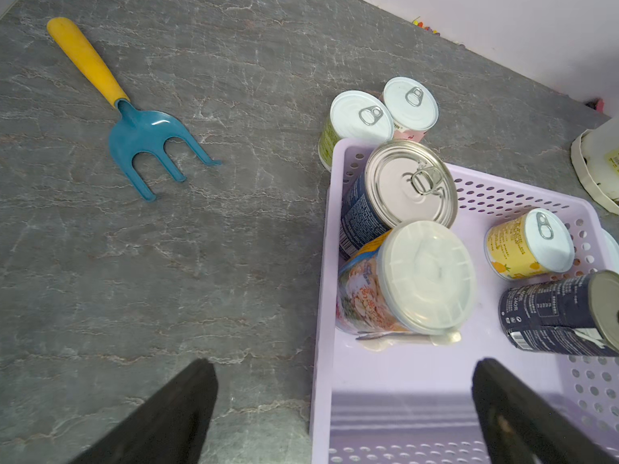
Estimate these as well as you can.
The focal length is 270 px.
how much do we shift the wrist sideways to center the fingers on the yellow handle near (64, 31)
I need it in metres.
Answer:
Roughly 0.278 metres left for the yellow handle near (64, 31).
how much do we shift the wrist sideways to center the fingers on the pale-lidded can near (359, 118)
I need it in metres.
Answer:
Roughly 0.022 metres right for the pale-lidded can near (359, 118).
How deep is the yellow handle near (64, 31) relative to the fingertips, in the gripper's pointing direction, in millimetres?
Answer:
The yellow handle near (64, 31): 261 millimetres.
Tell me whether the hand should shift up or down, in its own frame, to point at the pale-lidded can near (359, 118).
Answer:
In the gripper's own frame, the vertical direction toward the pale-lidded can near (359, 118) is up.
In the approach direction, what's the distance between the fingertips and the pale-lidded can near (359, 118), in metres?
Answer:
0.251 metres along the approach axis.
